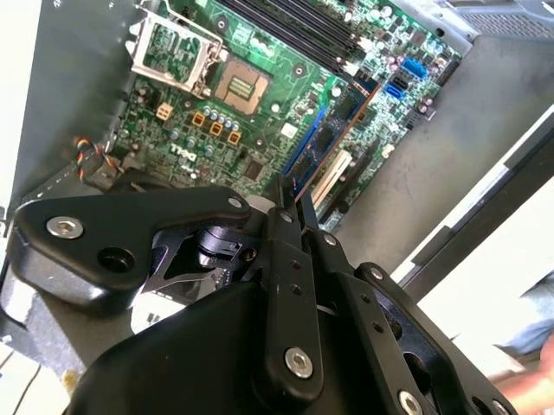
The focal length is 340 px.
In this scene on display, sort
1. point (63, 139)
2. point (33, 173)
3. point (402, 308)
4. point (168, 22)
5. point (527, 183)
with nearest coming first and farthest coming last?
1. point (402, 308)
2. point (527, 183)
3. point (33, 173)
4. point (63, 139)
5. point (168, 22)

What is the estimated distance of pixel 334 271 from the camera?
4.14 inches

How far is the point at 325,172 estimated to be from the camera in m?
0.348

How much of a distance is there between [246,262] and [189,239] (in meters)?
0.020

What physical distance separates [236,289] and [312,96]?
262mm

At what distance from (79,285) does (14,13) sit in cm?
16.1

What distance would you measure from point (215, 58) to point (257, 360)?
0.280 m

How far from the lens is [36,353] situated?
0.235 feet

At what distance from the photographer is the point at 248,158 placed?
0.344 metres

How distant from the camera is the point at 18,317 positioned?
0.073 m

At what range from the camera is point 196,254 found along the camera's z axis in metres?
0.107

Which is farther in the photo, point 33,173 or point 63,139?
point 63,139

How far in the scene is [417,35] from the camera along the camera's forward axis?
286mm

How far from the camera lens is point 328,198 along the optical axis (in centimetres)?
36.5

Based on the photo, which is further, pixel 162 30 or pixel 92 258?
pixel 162 30

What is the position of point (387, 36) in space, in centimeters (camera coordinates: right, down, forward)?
(9.4, -14.4, 28.7)

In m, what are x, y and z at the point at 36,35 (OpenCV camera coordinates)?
(-0.113, -0.081, 0.160)
